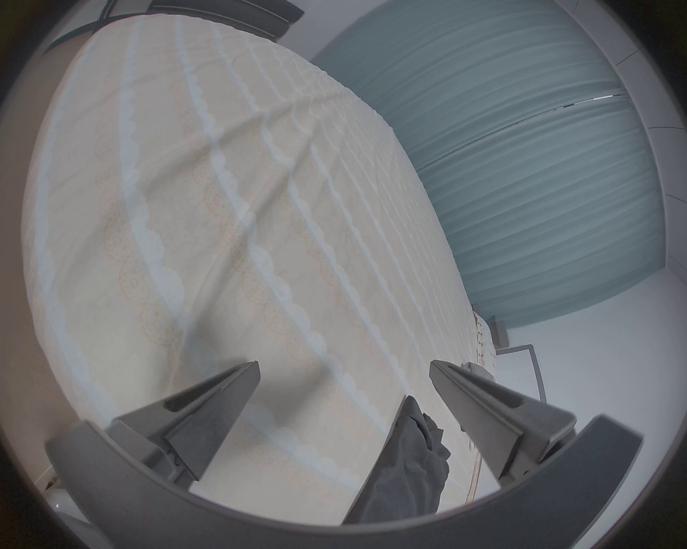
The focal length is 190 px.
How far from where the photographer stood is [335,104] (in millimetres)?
377

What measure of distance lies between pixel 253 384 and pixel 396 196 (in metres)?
0.51

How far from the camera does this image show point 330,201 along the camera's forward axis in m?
0.23

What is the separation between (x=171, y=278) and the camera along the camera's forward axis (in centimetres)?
8.8

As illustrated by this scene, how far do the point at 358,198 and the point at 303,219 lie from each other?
143mm

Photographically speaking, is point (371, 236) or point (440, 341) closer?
point (371, 236)

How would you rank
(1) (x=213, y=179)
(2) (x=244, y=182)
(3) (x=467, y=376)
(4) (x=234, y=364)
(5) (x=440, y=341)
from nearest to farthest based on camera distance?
1. (3) (x=467, y=376)
2. (4) (x=234, y=364)
3. (1) (x=213, y=179)
4. (2) (x=244, y=182)
5. (5) (x=440, y=341)

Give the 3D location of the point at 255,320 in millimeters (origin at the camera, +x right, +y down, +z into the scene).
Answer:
(-62, 33, 125)

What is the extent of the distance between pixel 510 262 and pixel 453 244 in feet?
1.77

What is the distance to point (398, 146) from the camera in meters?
0.89

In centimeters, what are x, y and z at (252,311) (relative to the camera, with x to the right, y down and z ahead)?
(-6.4, 2.7, 12.5)

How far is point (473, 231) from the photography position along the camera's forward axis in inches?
51.51

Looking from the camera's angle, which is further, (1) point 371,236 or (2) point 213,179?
(1) point 371,236

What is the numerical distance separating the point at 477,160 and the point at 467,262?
846 millimetres

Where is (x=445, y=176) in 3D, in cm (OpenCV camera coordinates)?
(81.7, -77.9, 124.8)

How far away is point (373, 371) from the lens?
0.20 meters

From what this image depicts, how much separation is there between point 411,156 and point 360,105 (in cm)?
89.0

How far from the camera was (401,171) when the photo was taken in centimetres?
66.6

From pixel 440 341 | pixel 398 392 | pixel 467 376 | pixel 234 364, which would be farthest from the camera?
pixel 440 341

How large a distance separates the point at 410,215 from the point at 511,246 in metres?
1.34

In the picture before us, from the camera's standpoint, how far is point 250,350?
11.5cm

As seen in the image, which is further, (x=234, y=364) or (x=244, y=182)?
(x=244, y=182)

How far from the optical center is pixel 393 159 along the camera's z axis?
0.63 meters
